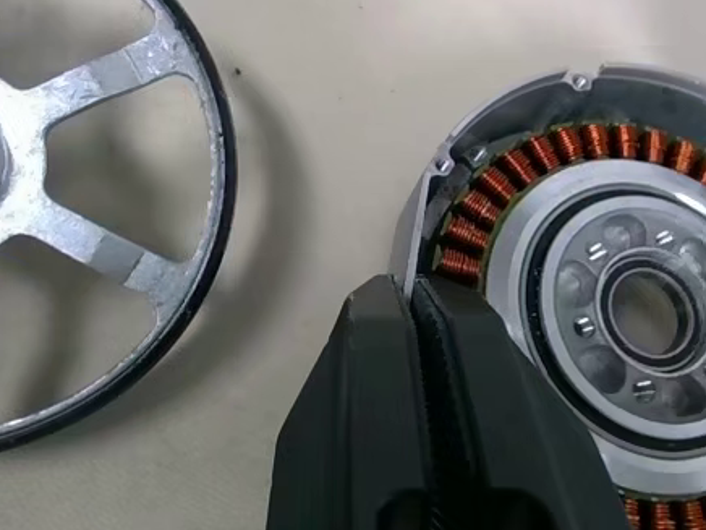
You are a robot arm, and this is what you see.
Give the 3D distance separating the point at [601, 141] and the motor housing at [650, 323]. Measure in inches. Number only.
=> 1.3
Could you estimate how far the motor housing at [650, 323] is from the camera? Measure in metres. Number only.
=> 0.115
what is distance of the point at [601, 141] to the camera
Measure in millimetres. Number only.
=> 119
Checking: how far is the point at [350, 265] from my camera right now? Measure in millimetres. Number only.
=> 124
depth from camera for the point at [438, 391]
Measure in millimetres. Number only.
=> 71
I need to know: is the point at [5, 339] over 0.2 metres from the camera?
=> No
